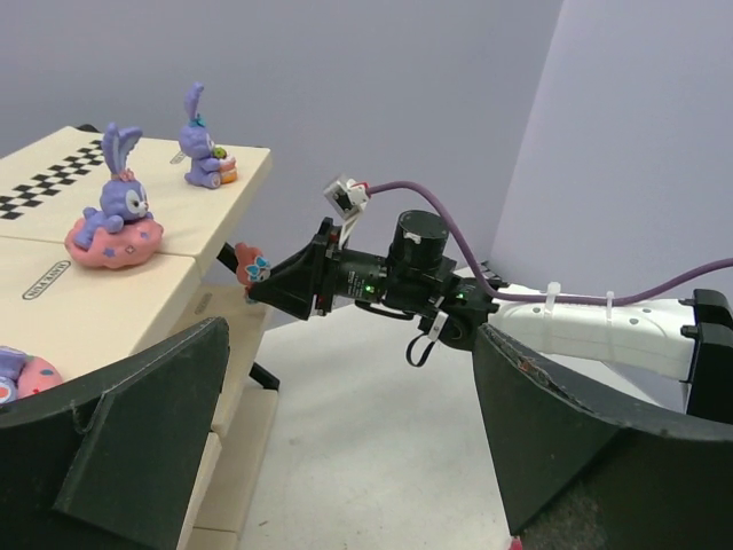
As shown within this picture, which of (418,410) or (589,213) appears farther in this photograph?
(589,213)

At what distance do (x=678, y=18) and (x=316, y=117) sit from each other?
595mm

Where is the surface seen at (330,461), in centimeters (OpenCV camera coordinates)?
(-5.1, 27.1, 67.3)

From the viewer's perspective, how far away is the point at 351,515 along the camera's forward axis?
0.61 meters

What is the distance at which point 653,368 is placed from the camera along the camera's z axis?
40.6 centimetres

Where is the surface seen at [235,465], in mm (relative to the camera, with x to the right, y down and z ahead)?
(-179, 257, 621)

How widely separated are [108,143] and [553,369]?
26.1cm

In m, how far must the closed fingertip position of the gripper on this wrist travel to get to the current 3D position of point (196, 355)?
0.05

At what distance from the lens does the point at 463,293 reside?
1.614 ft

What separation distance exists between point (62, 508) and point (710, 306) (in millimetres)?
497

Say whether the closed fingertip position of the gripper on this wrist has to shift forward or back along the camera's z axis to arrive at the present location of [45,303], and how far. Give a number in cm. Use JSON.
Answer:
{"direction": "forward", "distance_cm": 11.0}

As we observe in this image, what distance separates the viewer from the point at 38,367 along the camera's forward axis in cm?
19.4

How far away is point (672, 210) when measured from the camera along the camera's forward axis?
774 millimetres

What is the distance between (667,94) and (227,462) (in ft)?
2.96

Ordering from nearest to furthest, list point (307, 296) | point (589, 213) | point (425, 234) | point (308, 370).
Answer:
point (425, 234), point (307, 296), point (308, 370), point (589, 213)

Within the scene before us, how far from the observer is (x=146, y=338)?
0.24 m

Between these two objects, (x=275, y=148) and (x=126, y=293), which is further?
(x=275, y=148)

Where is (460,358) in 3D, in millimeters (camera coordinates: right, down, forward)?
(190, 152, 882)

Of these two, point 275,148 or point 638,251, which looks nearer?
point 275,148

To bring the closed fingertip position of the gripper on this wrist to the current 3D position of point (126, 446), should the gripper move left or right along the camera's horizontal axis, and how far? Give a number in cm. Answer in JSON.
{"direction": "left", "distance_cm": 4.1}

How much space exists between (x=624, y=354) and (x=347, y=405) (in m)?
0.46

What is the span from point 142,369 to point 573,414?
8.8 cm

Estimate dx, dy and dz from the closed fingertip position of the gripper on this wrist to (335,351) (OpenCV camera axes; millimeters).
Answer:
(-51, 119, 718)

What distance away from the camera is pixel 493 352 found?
0.13 metres

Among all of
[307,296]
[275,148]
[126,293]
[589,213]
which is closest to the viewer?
[126,293]

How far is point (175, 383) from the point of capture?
0.11 m

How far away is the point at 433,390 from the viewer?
809 millimetres
